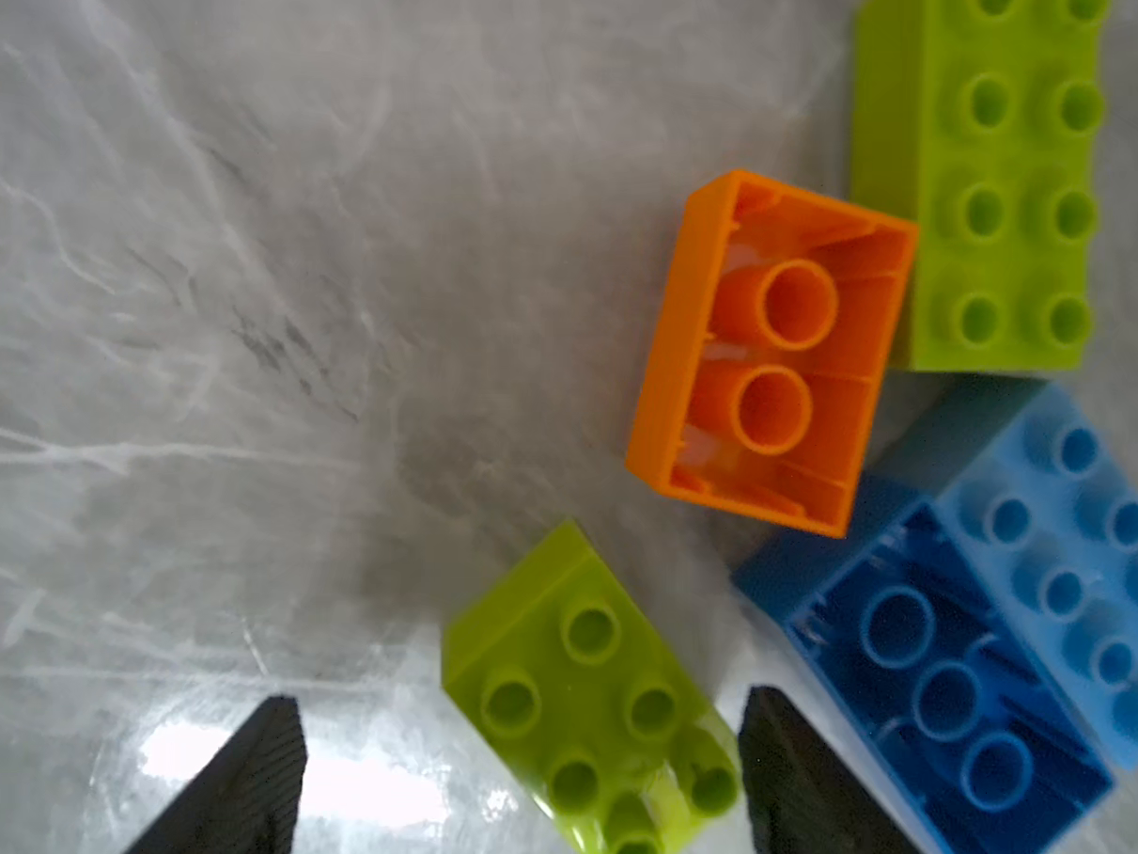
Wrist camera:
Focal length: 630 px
Looking at the blue block @ <890, 619>, how wide is it? Answer in a sentence.
Answer: The span of the blue block @ <890, 619> from edge to edge is 3.1 centimetres.
Next: overall length of the blue block @ <890, 619>. Answer in a sentence.
Answer: The overall length of the blue block @ <890, 619> works out to 6.6 centimetres.
Camera-to-lime brick @ <977, 35> range? Answer in a sentence.
Answer: The distance from the camera to the lime brick @ <977, 35> is 10.4 centimetres.
